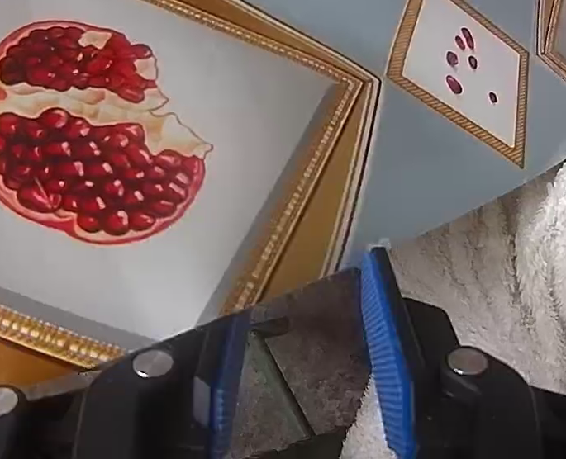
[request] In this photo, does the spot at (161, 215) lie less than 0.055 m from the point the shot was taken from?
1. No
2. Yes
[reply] 1. No
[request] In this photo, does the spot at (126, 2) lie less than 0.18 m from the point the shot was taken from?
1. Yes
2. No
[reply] 1. Yes
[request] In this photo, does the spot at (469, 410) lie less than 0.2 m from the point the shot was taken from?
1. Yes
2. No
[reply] 1. Yes
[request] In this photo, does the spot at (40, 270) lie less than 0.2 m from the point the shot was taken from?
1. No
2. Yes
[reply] 2. Yes
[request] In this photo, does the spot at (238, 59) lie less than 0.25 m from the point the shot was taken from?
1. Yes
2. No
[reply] 1. Yes
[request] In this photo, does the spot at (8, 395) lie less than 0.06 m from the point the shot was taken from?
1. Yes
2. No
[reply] 2. No
